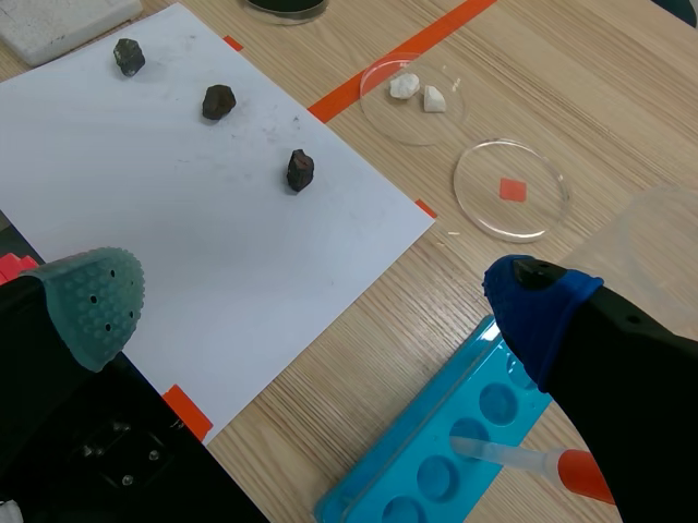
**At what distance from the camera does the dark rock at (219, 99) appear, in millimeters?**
314 mm

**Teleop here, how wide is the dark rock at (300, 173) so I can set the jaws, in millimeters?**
21 mm

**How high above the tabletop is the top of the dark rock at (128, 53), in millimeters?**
18 mm

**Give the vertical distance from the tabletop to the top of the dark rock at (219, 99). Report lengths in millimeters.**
17 mm

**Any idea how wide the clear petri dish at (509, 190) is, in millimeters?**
91 mm

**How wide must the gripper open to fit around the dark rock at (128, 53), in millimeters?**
20 mm

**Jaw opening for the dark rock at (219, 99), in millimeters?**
22 mm

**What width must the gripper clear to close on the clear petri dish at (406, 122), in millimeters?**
89 mm

